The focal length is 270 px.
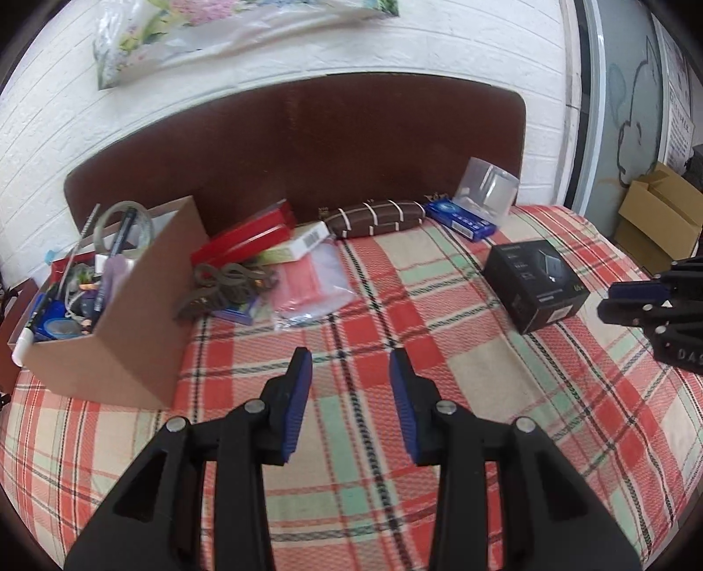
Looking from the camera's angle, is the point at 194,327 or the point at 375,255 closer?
the point at 194,327

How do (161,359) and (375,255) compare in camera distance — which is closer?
(161,359)

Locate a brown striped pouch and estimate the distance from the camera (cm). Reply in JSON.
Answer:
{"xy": [373, 218], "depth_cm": 34.3}

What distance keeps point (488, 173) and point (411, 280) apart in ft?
0.630

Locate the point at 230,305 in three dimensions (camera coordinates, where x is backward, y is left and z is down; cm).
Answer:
(-26.6, 12.9, 1.9)

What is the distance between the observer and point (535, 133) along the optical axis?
38.3 centimetres

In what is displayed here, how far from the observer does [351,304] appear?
27.8 cm

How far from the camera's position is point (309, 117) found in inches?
11.38

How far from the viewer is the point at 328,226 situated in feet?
1.125

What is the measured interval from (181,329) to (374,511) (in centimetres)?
24.8

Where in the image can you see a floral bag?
(219,27)

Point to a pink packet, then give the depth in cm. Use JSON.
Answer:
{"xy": [307, 285], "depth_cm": 26.1}

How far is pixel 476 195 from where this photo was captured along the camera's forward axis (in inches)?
13.27

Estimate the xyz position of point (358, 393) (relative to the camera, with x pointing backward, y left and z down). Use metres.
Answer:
(-0.205, -0.005, 0.085)

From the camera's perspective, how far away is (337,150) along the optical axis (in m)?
0.326

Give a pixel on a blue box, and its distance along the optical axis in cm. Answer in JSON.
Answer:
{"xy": [461, 219], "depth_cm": 34.5}

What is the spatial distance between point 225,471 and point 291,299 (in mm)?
211

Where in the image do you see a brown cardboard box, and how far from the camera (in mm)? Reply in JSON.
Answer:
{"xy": [131, 307], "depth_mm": 165}

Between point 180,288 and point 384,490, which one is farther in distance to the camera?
point 180,288

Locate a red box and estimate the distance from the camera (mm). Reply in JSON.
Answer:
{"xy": [245, 236], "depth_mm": 278}

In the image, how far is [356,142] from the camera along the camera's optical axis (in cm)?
32.3

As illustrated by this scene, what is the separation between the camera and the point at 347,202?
1.239 ft

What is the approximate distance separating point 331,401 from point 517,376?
0.527ft
